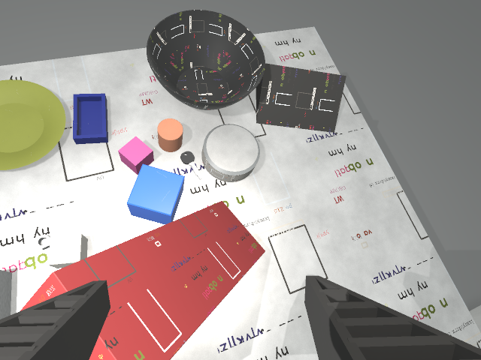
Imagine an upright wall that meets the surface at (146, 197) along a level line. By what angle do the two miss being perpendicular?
roughly 0°
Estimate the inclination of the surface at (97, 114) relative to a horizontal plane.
roughly 0°
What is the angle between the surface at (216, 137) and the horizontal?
roughly 0°
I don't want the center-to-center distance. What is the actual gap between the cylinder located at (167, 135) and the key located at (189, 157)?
roughly 0.9cm
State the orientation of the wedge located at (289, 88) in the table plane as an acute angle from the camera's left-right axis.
roughly 1°
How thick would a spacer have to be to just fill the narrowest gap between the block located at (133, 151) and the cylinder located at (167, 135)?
roughly 2.1cm
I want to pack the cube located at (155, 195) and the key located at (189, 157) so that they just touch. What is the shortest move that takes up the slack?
roughly 3.0cm
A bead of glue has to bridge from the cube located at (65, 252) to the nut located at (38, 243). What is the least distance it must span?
roughly 0.8cm
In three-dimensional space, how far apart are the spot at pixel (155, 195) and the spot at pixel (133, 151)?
roughly 8.2cm
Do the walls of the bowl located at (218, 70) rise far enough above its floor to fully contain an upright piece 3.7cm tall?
yes
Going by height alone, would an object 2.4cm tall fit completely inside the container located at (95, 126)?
no
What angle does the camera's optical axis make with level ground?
roughly 65°
